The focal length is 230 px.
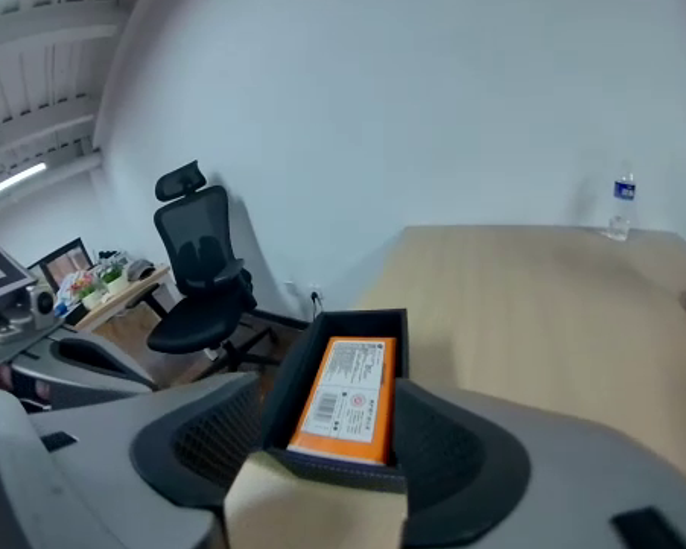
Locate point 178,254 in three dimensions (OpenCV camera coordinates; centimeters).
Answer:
(-91.8, -10.6, 111.3)

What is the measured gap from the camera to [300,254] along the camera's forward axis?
113.3 cm

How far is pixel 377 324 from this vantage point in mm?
302

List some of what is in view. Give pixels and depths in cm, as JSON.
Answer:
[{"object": "pack", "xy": [352, 402], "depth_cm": 20.5}]

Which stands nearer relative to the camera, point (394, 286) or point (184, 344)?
point (394, 286)

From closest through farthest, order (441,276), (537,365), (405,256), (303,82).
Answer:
(537,365), (441,276), (405,256), (303,82)

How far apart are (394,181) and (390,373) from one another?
680 mm

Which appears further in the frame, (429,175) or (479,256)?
(429,175)

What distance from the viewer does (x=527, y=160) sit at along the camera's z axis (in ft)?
1.695

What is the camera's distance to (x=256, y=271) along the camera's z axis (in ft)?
4.490

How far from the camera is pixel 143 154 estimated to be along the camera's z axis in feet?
4.643

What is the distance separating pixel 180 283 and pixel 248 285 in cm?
45.3

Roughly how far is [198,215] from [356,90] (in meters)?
0.970

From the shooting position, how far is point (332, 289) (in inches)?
45.27

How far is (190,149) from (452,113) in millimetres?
1390

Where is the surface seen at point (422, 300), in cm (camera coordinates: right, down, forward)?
(15.6, 5.1, 44.0)

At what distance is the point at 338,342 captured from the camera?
0.915 ft

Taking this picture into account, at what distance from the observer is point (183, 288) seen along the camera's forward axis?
3.865 ft
